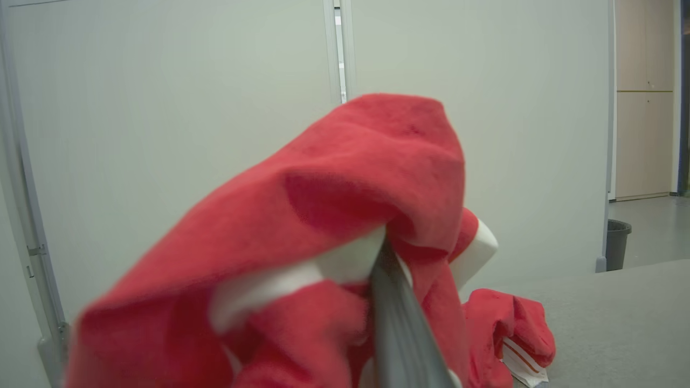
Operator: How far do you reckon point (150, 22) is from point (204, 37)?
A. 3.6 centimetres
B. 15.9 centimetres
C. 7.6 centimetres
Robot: B. 15.9 centimetres
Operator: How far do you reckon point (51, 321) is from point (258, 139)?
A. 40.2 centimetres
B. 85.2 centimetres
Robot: B. 85.2 centimetres
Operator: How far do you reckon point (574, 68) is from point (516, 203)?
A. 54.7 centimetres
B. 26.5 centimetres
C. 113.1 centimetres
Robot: A. 54.7 centimetres
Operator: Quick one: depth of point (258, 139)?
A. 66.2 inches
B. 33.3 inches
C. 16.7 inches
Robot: B. 33.3 inches
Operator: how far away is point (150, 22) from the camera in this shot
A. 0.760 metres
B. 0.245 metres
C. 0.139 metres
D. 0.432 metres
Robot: A. 0.760 metres
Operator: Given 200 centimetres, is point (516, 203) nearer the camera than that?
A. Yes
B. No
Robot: A. Yes
